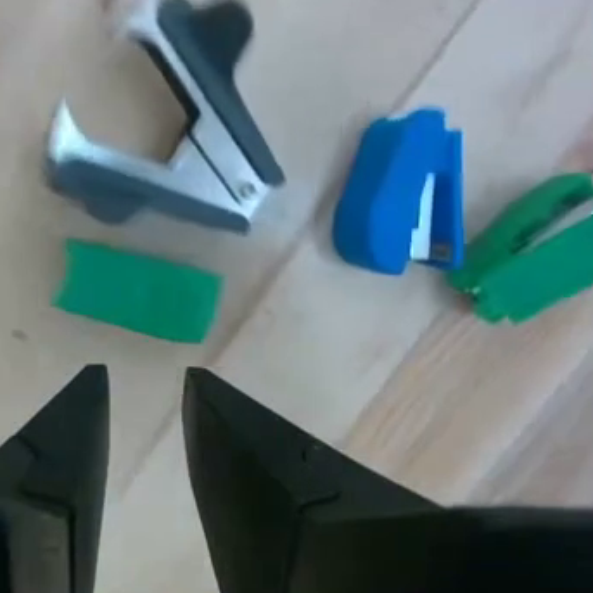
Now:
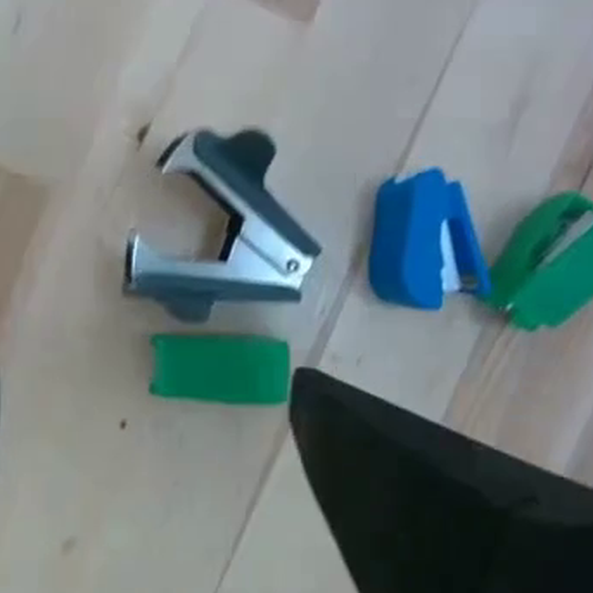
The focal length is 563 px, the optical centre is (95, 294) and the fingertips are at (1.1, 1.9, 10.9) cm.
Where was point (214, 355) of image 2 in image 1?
[134, 275]
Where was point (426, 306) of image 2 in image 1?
[385, 270]
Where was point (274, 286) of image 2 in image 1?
[218, 207]
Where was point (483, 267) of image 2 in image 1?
[460, 238]
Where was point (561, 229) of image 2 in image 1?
[556, 213]
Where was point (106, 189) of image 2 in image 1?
[56, 55]
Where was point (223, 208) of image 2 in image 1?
[179, 99]
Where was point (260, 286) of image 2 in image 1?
[201, 203]
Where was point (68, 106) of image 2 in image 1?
out of view
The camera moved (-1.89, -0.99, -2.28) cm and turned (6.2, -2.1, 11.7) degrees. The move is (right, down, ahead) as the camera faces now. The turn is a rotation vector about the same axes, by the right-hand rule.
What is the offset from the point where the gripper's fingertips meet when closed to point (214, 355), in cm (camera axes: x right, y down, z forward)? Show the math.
In image 1: (134, 275)
Lens distortion: small
Corrected for the turn = (134, 275) rotated by (-6.2, 2.1, -11.7) degrees = (156, 326)
Disparity in x = 156 - 214 = -58 px
Pixels from centre = 156 - 95 = 61 px
Depth = (focal length × move right - pixels from centre × move ahead) / disparity = (563 × (-1.89) - 61 × (-2.28)) / (-58) = (-1064.07 - (-139.08)) / (-58) = -924.99 / (-58) = 15.9 cm
Right of the camera = (x - centre x) × depth / focal length = (214 - 95) × 15.9 / 563 = 3.4 cm
Down from the camera = (y - centre y) × depth / focal length = (355 - 294) × 15.9 / 563 = 1.7 cm
Offset = (right, down, depth) - fingertips = (3.4, 1.7, 15.9) - (1.1, 1.9, 10.9) = (2.3, -0.2, 5.0) cm
Between the fingers? no
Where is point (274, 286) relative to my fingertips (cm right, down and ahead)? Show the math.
In image 1: (218, 207)
Lens distortion: small
Corrected for the turn = (218, 207) rotated by (-6.2, 2.1, -11.7) degrees = (224, 243)
Disparity in x = 224 - 274 = -50 px
Pixels from centre = 224 - 95 = 129 px
Depth = (focal length × move right - pixels from centre × move ahead) / disparity = (563 × (-1.89) - 129 × (-2.28)) / (-50) = (-1064.07 - (-294.12)) / (-50) = -769.95 / (-50) = 15.4 cm
Right of the camera = (x - centre x) × depth / focal length = (274 - 95) × 15.4 / 563 = 4.9 cm
Down from the camera = (y - centre y) × depth / focal length = (286 - 294) × 15.4 / 563 = -0.2 cm
Offset = (right, down, depth) - fingertips = (4.9, -0.2, 15.4) - (1.1, 1.9, 10.9) = (3.8, -2.1, 4.5) cm
Between the fingers? no
